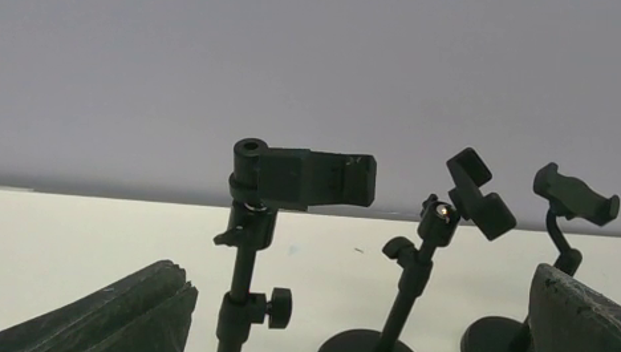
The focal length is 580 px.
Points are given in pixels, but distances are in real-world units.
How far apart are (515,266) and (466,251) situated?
71mm

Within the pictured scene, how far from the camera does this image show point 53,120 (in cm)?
64.6

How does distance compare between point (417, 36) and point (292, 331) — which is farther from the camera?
point (417, 36)

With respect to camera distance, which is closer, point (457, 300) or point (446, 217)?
point (446, 217)

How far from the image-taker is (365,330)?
56.6 cm

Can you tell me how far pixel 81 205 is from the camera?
66.3 cm

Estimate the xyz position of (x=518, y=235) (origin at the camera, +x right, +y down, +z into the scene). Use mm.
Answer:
(309, 89, 824)

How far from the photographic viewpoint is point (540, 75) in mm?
715

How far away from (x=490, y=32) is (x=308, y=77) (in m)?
0.222

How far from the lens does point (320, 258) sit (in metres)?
0.676

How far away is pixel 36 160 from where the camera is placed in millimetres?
666

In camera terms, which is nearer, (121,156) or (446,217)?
(446,217)

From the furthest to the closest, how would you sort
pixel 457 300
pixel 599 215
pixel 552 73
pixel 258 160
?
pixel 552 73 > pixel 457 300 > pixel 599 215 > pixel 258 160

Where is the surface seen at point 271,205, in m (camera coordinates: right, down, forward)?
(-0.019, 0.015, 0.296)

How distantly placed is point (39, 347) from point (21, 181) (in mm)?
648

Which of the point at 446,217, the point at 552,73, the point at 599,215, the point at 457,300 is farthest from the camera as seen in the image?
the point at 552,73

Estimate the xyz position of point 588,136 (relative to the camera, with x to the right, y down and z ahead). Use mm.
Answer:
(396, -57, 782)

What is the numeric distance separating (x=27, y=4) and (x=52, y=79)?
0.247ft

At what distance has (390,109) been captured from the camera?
0.706 metres

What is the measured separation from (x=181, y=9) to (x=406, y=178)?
1.148ft

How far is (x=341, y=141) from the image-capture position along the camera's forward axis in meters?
0.720

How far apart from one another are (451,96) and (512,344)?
31.0 cm

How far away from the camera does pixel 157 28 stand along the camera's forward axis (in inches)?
24.07
